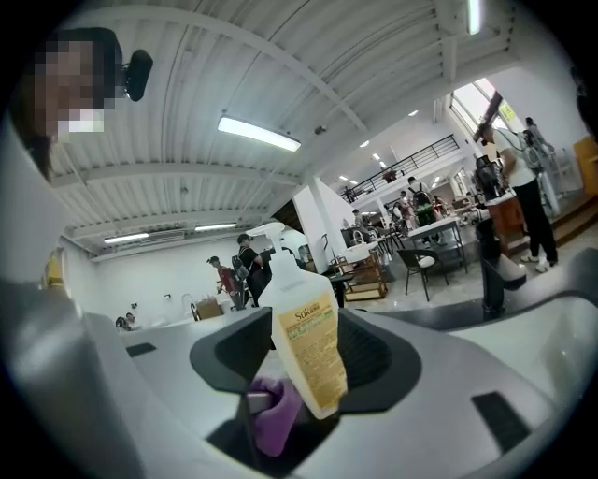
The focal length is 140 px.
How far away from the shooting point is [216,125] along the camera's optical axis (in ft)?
4.622

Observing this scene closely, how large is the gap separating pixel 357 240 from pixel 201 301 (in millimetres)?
4654

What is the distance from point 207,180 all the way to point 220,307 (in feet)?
12.236

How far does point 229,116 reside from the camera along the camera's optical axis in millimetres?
1150

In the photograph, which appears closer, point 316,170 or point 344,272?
point 344,272

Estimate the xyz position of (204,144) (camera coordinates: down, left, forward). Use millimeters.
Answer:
(-1409, 1450, 1598)

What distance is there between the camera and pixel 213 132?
1.486 metres

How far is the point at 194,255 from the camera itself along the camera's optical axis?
3.987 m

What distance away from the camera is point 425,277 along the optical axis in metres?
1.751

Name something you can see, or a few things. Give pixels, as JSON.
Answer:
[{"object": "bottle", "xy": [304, 341]}, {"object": "cloth", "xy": [274, 412]}]

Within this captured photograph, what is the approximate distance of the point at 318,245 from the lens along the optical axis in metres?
3.801

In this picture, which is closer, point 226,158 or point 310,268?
point 226,158

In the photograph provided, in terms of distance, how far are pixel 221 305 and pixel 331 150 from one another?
5268mm

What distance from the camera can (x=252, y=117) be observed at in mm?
1517

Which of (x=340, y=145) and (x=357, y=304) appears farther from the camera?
(x=340, y=145)

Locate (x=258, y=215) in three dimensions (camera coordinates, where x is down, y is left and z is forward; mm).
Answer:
(-812, 1472, 4568)

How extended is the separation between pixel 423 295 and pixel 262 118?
127.85 inches

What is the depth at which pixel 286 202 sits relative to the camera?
414.7 cm
